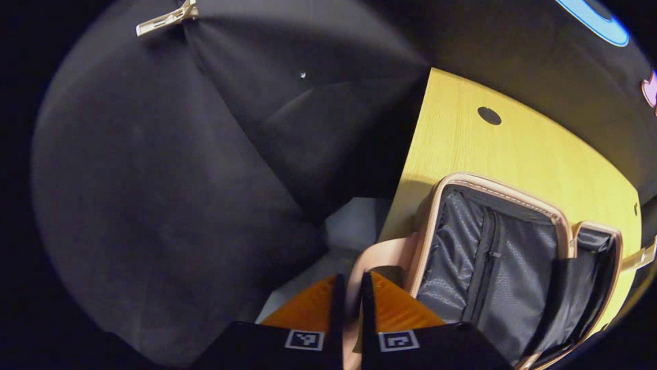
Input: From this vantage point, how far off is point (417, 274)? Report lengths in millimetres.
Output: approx. 158 mm
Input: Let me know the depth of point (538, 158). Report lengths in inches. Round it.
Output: approx. 11 in
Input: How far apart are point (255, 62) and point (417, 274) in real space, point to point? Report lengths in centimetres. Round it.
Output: approx. 38 cm
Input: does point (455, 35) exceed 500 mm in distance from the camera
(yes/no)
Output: no
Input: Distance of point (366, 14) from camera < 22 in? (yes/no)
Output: yes
